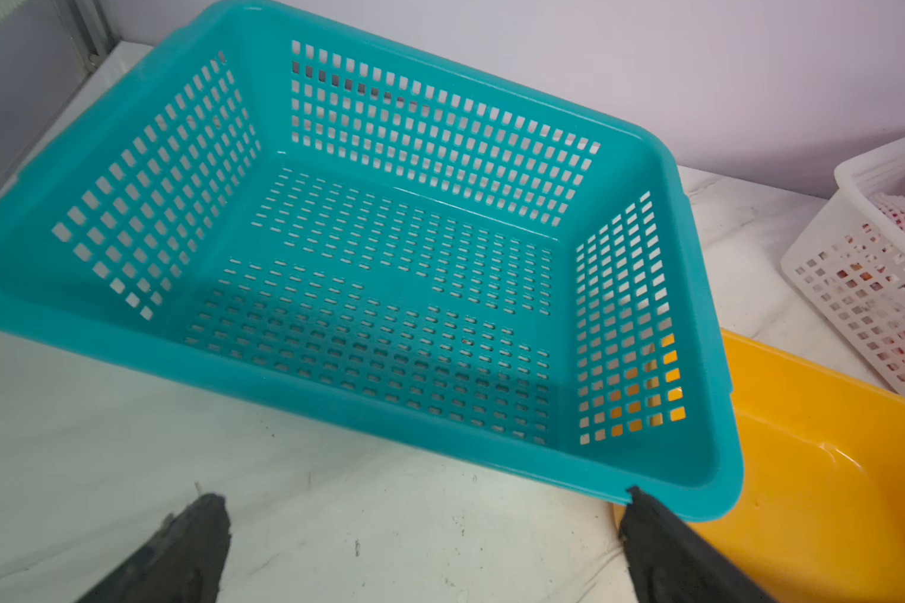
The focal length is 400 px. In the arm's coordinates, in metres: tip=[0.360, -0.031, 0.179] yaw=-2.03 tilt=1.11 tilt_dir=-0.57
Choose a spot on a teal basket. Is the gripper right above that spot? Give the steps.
Teal basket: at (329, 228)
Going straight down, the gripper lands at: (372, 565)
Gap right in the picture ~ -0.054 m
Gap up in the picture ~ 0.218 m
Picture right, in the arm's axes = (cos(yaw), sin(yaw)) = (cos(-2.03), sin(-2.03)) = (-0.443, -0.896)
Picture up, in the arm's axes = (-sin(yaw), cos(yaw)) = (0.896, -0.443)
Move = gap right * picture right + gap up * picture up = -0.054 * (-0.443, -0.896) + 0.218 * (0.896, -0.443) = (0.219, -0.048) m
New position = tip + move = (0.360, -0.031) + (0.219, -0.048) = (0.579, -0.079) m
Distance to move = sqrt(0.219**2 + (-0.048)**2) = 0.224 m
Lined up (within 0.02 m)? 0.224 >= 0.02, so no
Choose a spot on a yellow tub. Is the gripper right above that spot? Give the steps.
Yellow tub: at (866, 527)
Going straight down, the gripper lands at: (372, 565)
Gap right in the picture ~ 0.361 m
Gap up in the picture ~ 0.024 m
Picture right, in the arm's axes = (cos(yaw), sin(yaw)) = (cos(-2.03), sin(-2.03)) = (-0.443, -0.896)
Picture up, in the arm's axes = (-sin(yaw), cos(yaw)) = (0.896, -0.443)
Move = gap right * picture right + gap up * picture up = 0.361 * (-0.443, -0.896) + 0.024 * (0.896, -0.443) = (-0.138, -0.334) m
New position = tip + move = (0.360, -0.031) + (-0.138, -0.334) = (0.222, -0.365) m
Distance to move = sqrt((-0.138)**2 + (-0.334)**2) = 0.361 m
Lined up (within 0.02 m)? 0.361 >= 0.02, so no
